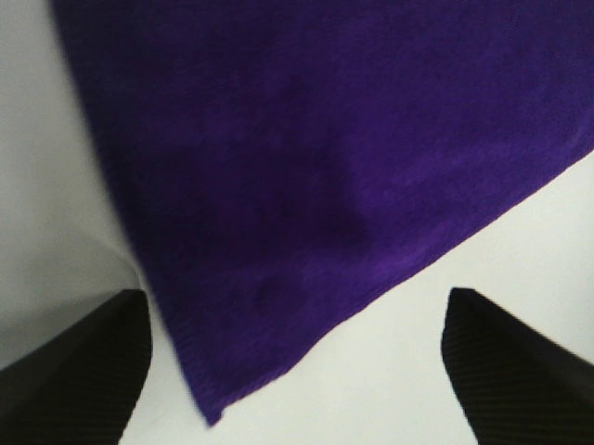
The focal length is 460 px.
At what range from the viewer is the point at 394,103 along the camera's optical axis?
0.151 metres

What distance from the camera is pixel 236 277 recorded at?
12.8 centimetres

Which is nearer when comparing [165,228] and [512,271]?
[165,228]

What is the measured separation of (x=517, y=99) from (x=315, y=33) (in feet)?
0.337

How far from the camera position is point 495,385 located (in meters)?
0.095

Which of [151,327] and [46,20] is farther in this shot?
[151,327]

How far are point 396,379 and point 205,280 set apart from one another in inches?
3.66

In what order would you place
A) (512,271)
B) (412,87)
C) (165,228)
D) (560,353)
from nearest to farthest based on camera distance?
(560,353), (165,228), (412,87), (512,271)

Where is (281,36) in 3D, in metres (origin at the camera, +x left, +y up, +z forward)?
(0.004, 0.044, 0.123)

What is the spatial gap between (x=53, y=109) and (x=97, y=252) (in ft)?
0.110

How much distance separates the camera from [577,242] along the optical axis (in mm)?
240

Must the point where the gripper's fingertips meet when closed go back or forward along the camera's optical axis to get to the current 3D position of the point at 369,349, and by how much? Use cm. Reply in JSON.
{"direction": "forward", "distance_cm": 4.3}

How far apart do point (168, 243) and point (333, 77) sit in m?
0.067

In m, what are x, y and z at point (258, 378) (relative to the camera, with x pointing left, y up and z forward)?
(0.011, -0.053, 0.138)

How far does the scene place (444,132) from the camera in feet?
0.542

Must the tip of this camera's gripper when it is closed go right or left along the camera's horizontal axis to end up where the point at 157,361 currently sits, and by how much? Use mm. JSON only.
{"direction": "left", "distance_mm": 36}

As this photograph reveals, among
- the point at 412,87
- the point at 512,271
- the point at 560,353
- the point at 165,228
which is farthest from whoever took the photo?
the point at 512,271

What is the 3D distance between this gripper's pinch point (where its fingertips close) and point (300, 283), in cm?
2.1

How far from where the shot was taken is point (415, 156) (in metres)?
0.159

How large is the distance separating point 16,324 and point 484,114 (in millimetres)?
164

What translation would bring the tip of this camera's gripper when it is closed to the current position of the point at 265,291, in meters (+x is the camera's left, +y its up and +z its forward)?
(0.009, 0.005, 0.014)

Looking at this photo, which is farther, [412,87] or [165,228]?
[412,87]

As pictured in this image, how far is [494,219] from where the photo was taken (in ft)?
0.633

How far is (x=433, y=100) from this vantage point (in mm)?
160

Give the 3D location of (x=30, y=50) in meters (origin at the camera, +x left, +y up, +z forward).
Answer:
(0.054, 0.031, 0.094)

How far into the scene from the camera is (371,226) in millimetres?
154

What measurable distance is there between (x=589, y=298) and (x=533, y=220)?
0.088 m
